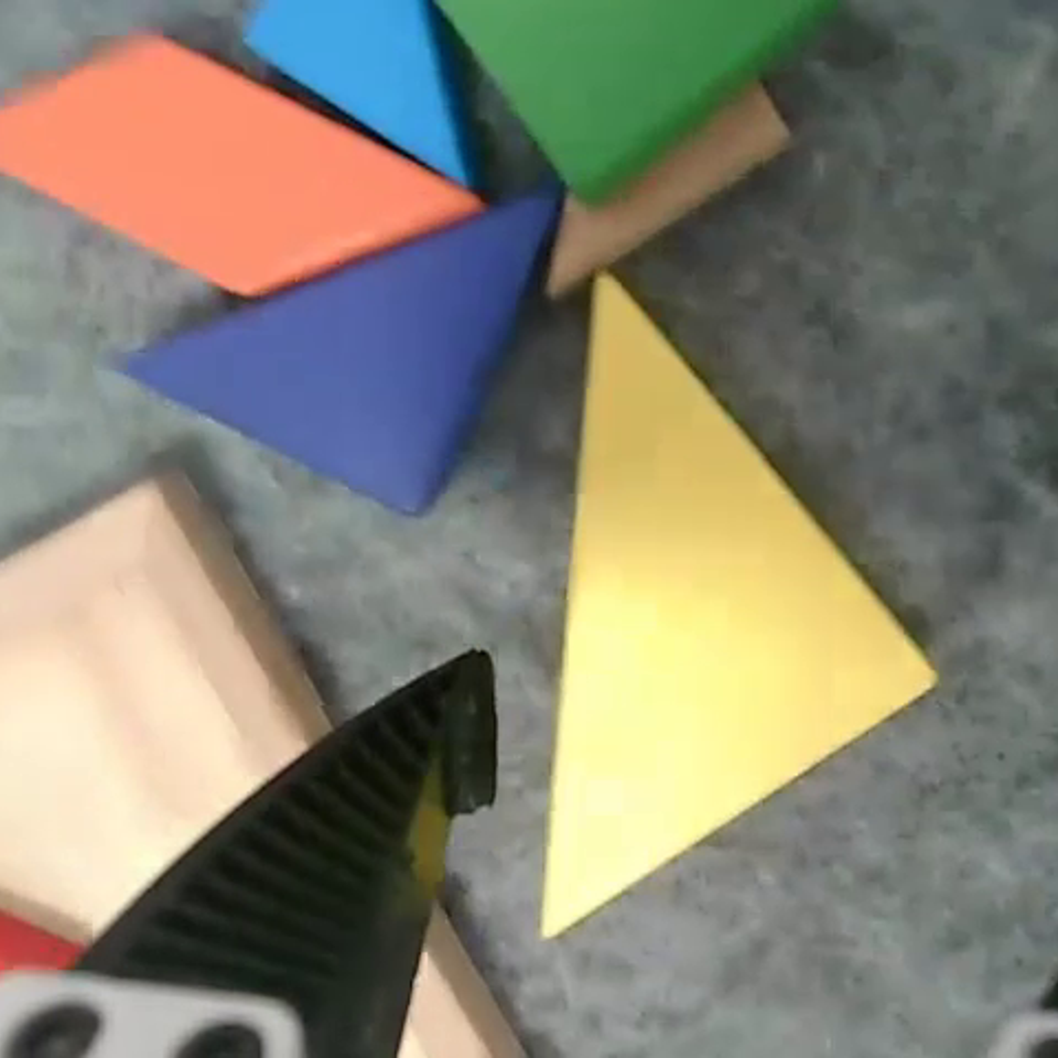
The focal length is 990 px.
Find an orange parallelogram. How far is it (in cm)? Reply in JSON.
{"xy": [210, 166], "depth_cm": 12.9}
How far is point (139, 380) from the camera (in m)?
0.14
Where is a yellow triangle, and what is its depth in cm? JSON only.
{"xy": [695, 620], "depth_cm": 13.0}
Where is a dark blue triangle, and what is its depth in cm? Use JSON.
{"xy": [378, 355], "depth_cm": 13.1}
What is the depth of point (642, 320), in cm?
12.5
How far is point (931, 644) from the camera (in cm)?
13.6
